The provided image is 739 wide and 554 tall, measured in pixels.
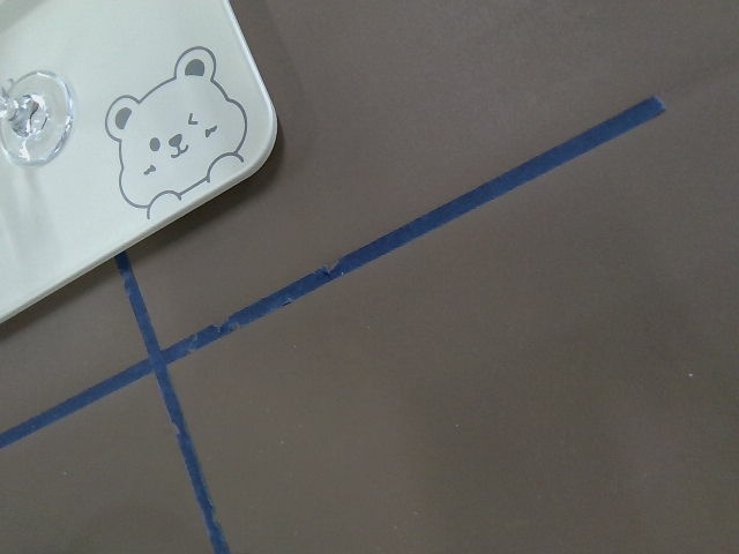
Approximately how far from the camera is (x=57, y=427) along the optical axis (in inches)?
14.39

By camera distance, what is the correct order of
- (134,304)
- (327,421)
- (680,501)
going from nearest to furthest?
1. (680,501)
2. (327,421)
3. (134,304)

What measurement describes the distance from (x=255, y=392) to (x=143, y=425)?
84 millimetres

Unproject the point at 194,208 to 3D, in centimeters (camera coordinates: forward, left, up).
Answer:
(33.7, 11.1, 4.2)

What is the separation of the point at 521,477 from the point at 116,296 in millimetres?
277

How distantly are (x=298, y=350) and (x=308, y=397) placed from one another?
28 mm

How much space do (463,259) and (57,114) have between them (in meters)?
0.310

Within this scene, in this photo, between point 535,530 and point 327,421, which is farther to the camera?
point 327,421

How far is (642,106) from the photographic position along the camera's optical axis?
0.879 ft

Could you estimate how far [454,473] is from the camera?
0.283m

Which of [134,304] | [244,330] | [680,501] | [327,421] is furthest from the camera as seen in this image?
[134,304]

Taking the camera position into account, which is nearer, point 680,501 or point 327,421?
point 680,501

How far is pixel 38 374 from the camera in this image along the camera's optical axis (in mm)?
374

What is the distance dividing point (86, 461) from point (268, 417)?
14.1 centimetres

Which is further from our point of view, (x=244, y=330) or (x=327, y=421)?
(x=244, y=330)

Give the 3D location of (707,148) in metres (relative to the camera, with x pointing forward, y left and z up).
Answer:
(0.258, -0.163, 0.061)

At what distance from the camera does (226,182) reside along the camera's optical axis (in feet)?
1.067

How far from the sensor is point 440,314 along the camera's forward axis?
11.46 inches

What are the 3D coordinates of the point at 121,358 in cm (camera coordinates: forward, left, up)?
(35.3, 16.5, -5.5)

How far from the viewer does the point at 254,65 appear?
33.3 cm

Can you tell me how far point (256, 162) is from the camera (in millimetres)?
320

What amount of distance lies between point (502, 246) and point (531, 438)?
0.327 feet

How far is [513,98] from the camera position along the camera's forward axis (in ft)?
0.943
